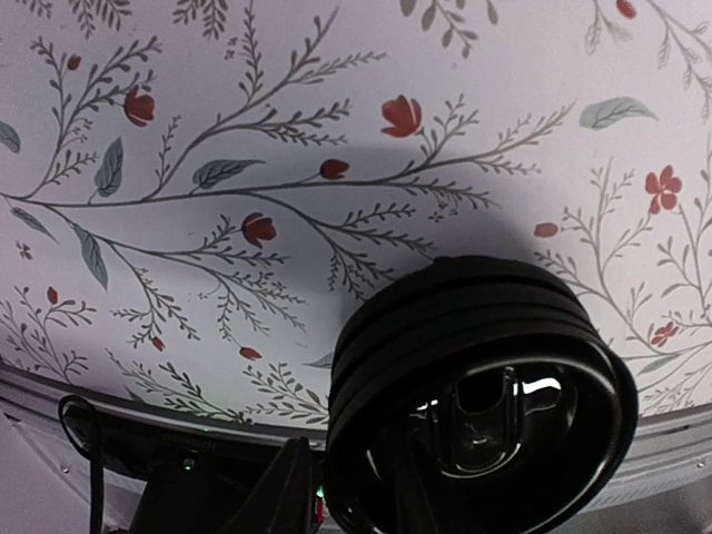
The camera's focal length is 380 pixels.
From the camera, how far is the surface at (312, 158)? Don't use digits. one hundred seven millimetres
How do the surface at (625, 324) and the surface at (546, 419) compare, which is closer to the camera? the surface at (546, 419)
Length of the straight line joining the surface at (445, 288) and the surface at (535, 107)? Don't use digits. sixty millimetres
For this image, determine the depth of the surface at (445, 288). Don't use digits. one hundred ten millimetres
